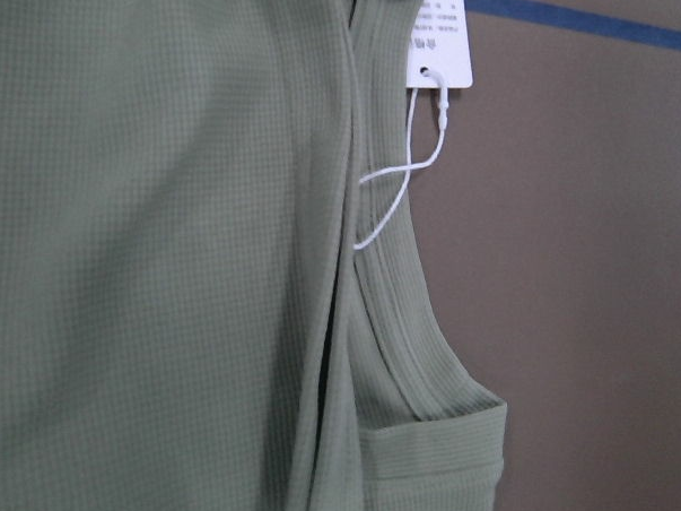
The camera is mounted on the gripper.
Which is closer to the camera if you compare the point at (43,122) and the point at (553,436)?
The point at (43,122)
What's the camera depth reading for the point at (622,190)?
~23.4 cm
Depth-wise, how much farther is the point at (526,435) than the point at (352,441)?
~3.2 cm
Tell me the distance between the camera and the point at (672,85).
~25.1 cm
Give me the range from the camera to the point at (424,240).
~19.6 cm
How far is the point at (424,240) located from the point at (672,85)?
~16.0 cm
